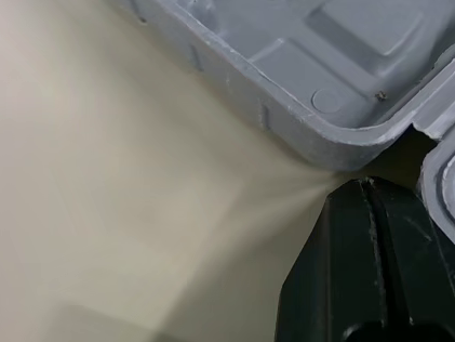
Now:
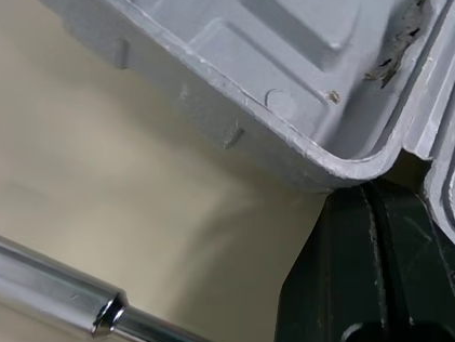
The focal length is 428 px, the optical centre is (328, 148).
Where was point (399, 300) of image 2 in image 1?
on the gripper
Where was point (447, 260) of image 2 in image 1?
on the gripper
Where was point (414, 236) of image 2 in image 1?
on the gripper
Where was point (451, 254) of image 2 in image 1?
on the gripper
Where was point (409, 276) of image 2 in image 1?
on the gripper
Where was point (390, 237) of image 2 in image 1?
on the gripper
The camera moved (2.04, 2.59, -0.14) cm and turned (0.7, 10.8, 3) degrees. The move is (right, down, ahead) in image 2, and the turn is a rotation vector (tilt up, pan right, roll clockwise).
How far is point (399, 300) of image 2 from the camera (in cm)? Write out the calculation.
Same point in image 1: it moves with the camera, so can't triangulate
Depth by eye ≈ 5.9 cm
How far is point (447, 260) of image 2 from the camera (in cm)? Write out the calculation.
Same point in image 1: it moves with the camera, so can't triangulate
Depth by eye ≈ 6.6 cm
